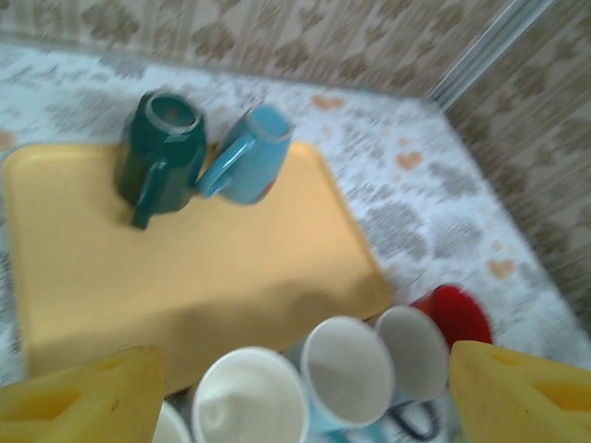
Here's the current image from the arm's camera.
**Does the spot at (376, 336) fall at a range of less than 14 centimetres from the camera? Return a boolean.**
false

**Does the spot at (226, 366) fall at a range of less than 60 centimetres from the camera? Return a boolean.**
true

**Does the spot at (408, 415) fall at a range of less than 30 centimetres from the camera? Return a boolean.**
false

